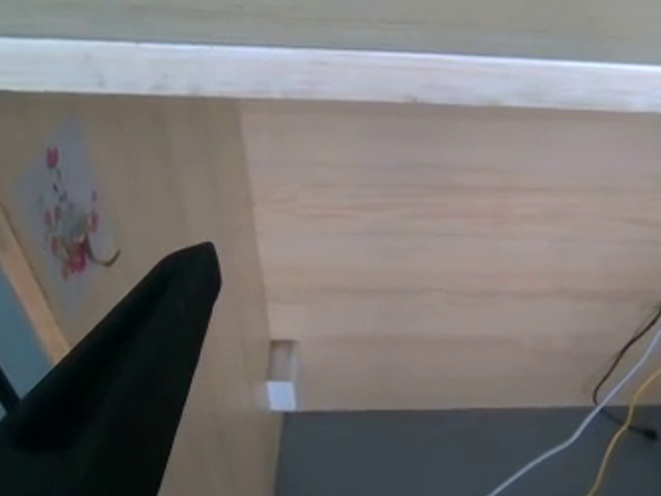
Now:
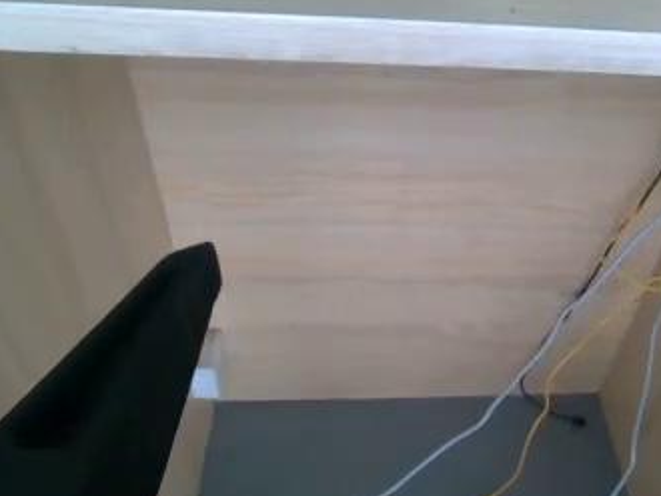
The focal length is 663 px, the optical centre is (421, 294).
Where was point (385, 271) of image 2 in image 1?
[471, 283]
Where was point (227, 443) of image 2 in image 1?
[300, 456]
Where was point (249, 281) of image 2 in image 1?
[331, 291]
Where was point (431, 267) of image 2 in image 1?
[518, 279]
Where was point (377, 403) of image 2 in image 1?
[448, 414]
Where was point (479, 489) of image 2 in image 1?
out of view
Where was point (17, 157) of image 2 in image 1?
[172, 180]
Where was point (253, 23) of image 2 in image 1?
[592, 67]
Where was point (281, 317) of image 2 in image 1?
[360, 329]
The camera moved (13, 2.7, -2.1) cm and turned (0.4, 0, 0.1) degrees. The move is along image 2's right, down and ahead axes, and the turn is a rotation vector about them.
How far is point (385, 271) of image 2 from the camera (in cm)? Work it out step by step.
In image 1: (471, 283)
Lens distortion: small
With the camera's turn undone = (471, 283) rotated by (-0.4, 0, -0.1) degrees = (471, 288)
Shift in x = 471 − 385 = 86 px
Pixels from centre = 471 − 421 = 50 px
Depth = (focal length × move right − pixels from centre × move ahead) ÷ shift = (663 × 13 − 50 × (-2.1)) ÷ 86 = (8619 − (-105)) ÷ 86 = 8724 ÷ 86 = 101.4 cm
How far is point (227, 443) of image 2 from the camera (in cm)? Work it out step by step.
In image 1: (300, 456)
Lens distortion: small
With the camera's turn undone = (300, 456) rotated by (-0.4, 0, -0.1) degrees = (300, 461)
Shift in x = 300 − 227 = 73 px
Pixels from centre = 300 − 421 = -121 px
Depth = (focal length × move right − pixels from centre × move ahead) ÷ shift = (663 × 13 − (-121) × (-2.1)) ÷ 73 = (8619 − 254.1) ÷ 73 = 8364.9 ÷ 73 = 114.6 cm
